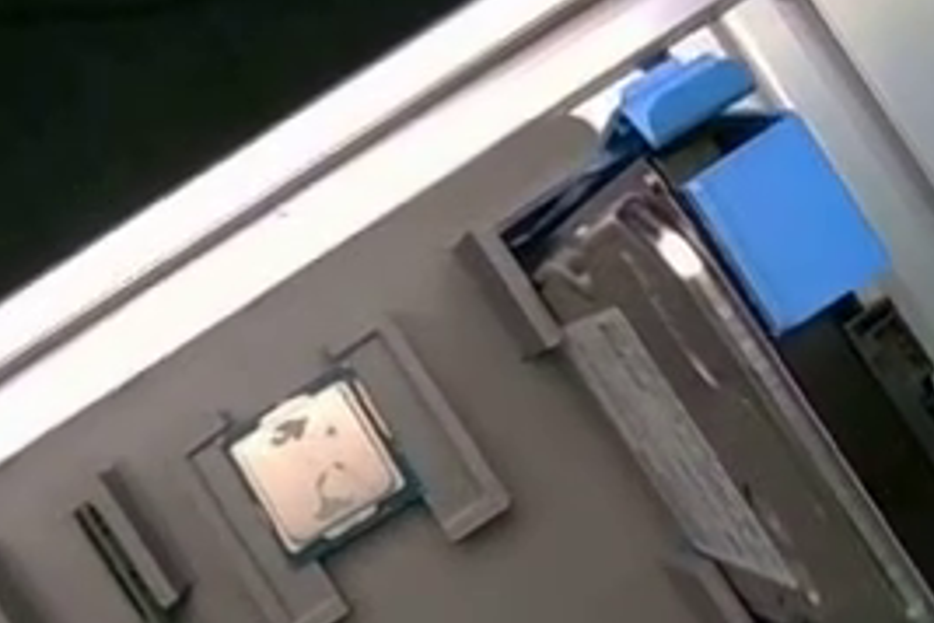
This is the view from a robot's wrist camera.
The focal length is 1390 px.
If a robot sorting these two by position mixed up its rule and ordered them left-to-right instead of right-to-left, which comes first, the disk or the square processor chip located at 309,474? The square processor chip
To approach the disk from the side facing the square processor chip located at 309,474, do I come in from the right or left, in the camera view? Left
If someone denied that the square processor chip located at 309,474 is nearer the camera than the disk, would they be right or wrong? Right
